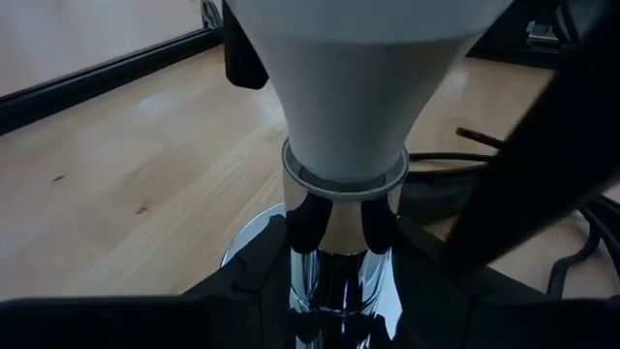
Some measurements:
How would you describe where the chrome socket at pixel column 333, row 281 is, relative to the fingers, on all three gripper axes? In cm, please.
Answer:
left: 0.3; down: 1.7; back: 0.6
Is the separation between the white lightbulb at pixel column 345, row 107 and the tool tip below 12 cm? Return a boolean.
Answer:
True
